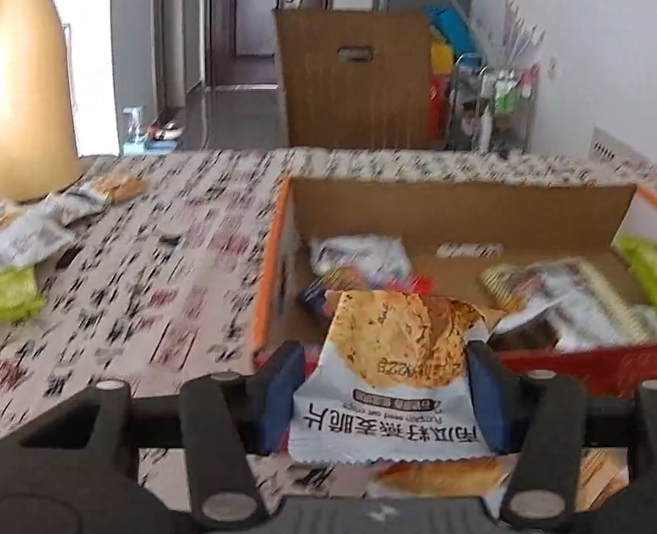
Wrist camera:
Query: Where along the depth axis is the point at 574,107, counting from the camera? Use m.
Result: That's 1.650 metres.
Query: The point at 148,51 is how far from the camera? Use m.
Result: I'd say 3.002 metres.
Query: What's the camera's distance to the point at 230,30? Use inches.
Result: Depth: 167.9 inches.
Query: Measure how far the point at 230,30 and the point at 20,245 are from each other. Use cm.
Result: 443.3 centimetres
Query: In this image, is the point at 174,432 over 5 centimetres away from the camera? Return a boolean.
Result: True
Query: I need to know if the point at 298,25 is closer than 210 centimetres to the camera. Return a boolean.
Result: True
